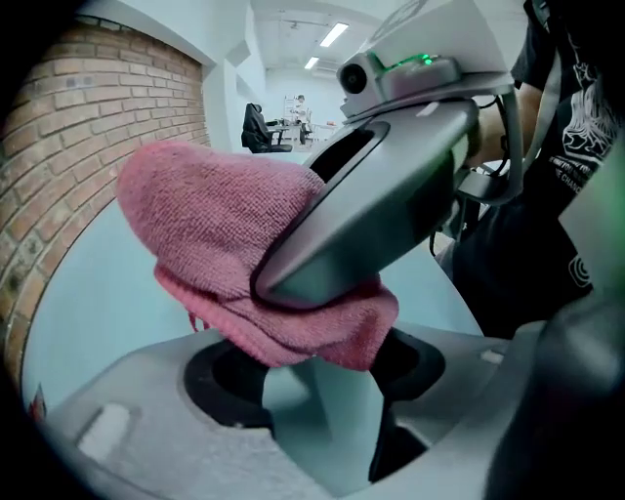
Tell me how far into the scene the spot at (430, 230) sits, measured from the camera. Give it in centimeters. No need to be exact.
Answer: Roughly 5cm
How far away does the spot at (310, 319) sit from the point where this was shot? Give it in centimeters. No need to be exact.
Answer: Roughly 7cm
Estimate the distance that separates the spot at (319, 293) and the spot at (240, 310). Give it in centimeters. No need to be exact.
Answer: Roughly 4cm
